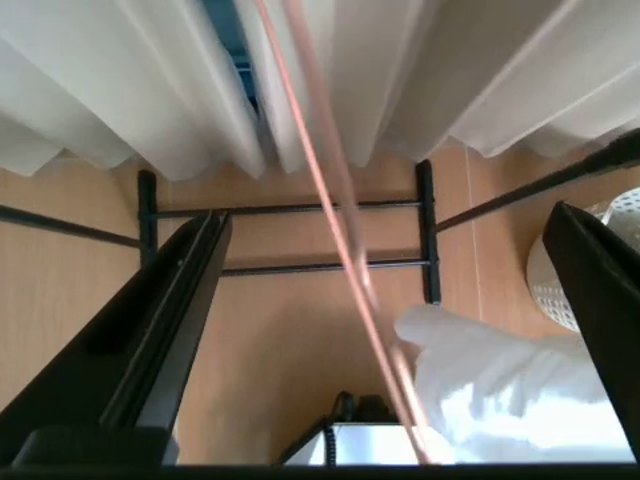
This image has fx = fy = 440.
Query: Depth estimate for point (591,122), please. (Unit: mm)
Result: approx. 965 mm
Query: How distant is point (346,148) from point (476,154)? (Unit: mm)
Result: approx. 409 mm
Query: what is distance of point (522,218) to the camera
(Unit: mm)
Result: approx. 1212 mm
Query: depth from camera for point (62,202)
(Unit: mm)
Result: approx. 1206 mm
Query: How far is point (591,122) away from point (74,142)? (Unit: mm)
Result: approx. 1178 mm
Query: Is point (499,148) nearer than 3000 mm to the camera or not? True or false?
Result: true
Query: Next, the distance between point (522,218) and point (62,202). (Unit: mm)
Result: approx. 1261 mm
